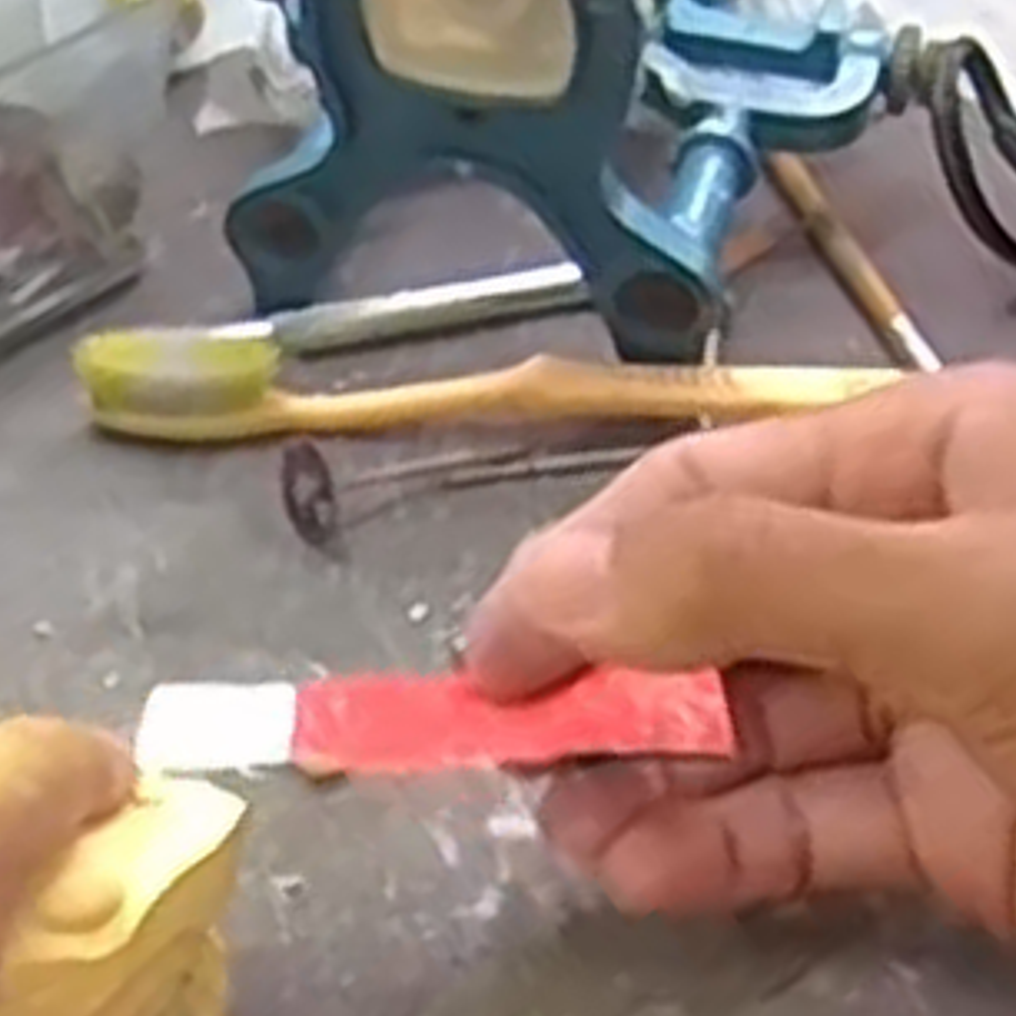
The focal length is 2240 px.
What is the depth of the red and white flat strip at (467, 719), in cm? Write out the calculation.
Endpoints: (137, 731), (734, 719)
Physical span ≈ 7.7 cm
Span in pixels = √((734 - 137)² + (731 - 719)²) = 597 px
Distance from the camera = focal length · physical span / span in pixels = 2240 · 7.7 / 597 = 28.9 cm
